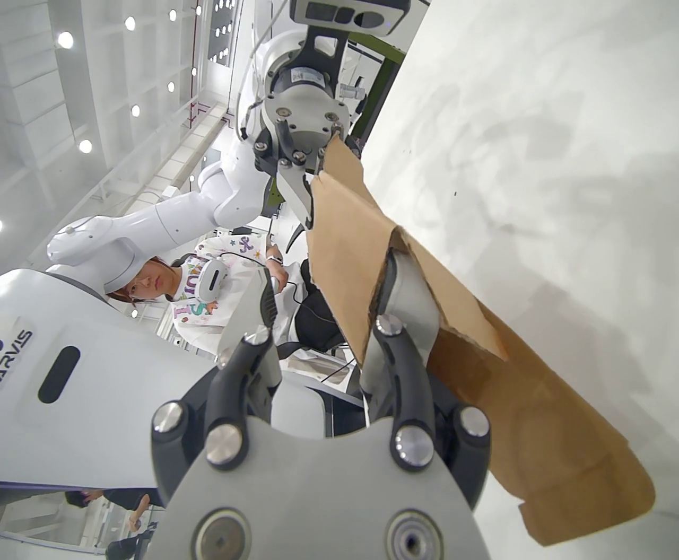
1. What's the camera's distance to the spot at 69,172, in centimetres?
370.0 cm, roughly.
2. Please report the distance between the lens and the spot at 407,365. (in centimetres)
It's 7.3 cm away.
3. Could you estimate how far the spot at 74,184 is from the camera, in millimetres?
That's 3824 mm.
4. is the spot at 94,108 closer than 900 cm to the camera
Yes
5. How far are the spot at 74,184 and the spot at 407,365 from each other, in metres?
Roughly 5.805 m.
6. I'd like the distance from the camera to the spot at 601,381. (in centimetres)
Estimated at 12.7 cm.
